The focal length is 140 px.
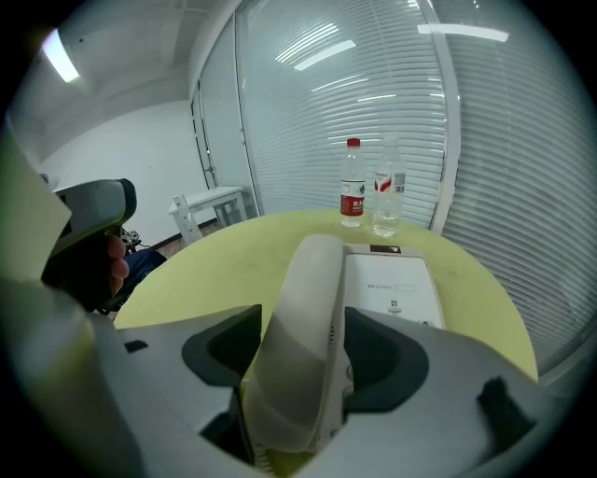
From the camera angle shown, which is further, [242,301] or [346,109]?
[346,109]

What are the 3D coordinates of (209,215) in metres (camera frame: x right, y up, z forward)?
(-1.927, 0.479, 2.655)

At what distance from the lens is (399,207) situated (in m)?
0.283

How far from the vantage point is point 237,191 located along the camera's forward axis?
3.629 ft

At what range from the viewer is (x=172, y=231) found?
7.367ft

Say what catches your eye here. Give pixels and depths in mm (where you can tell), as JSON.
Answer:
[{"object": "white plastic handset", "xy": [304, 299]}, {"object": "clear bottle", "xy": [386, 201]}, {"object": "red-capped bottle", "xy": [352, 199], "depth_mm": 340}]

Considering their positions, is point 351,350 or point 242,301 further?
point 242,301

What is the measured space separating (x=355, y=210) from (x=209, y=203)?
1059 millimetres

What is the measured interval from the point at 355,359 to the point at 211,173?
2.275 m

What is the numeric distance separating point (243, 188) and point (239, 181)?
9.7 cm

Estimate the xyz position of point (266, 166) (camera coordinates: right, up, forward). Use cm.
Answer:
(-22.5, 46.8, 85.2)

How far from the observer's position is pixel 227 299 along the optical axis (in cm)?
20.7

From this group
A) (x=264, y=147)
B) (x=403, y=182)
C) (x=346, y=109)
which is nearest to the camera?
(x=403, y=182)

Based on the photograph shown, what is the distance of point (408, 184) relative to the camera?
368 mm

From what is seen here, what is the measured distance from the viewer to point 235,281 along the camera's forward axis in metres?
0.243

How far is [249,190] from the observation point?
3.655ft

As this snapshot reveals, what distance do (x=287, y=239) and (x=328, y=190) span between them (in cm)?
36.6

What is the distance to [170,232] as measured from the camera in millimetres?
2226
